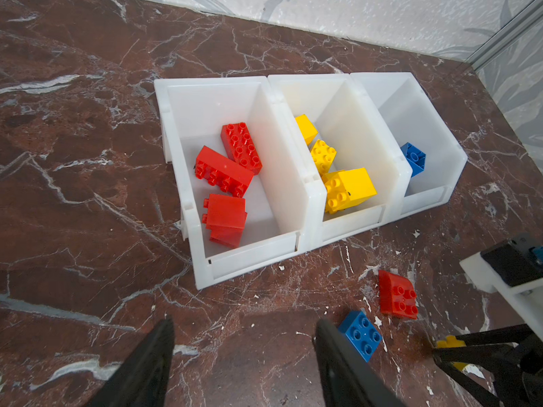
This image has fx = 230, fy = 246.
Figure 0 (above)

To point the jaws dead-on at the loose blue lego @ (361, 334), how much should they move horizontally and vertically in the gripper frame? The gripper is lined up with the loose blue lego @ (361, 334) once it moves 12.0 centimeters right and 13.0 centimeters down.
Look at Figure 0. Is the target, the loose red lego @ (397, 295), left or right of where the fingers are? Measured against the claw, the loose red lego @ (397, 295) lies right.
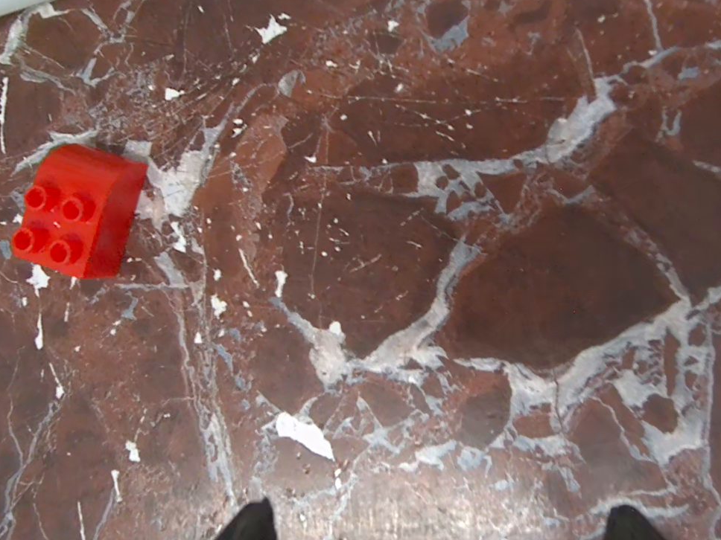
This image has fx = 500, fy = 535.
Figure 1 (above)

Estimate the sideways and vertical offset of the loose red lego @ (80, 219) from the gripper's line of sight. Getting the TCP in line with the loose red lego @ (80, 219) takes 13.3 centimeters left and 0.7 centimeters up.
